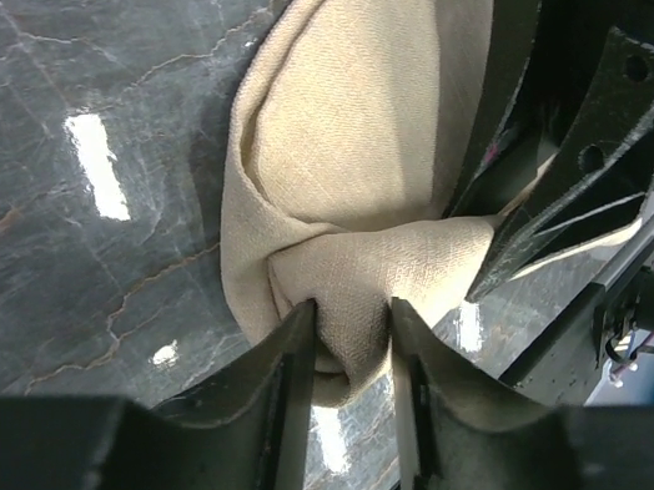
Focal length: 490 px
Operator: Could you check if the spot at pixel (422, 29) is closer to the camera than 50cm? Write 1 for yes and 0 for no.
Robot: 1
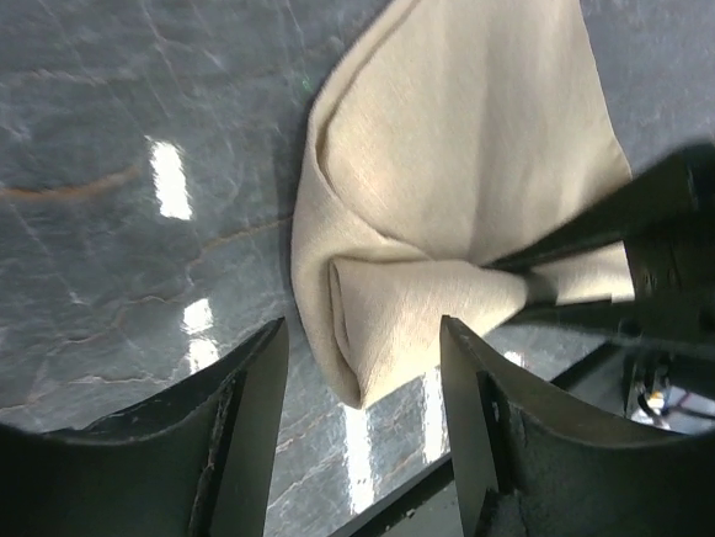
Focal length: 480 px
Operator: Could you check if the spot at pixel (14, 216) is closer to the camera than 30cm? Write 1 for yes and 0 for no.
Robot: 1
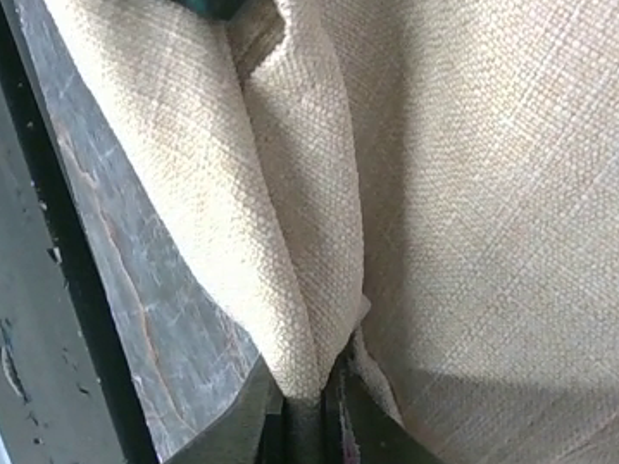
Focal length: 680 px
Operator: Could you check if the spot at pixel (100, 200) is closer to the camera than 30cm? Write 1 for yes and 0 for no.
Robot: 1
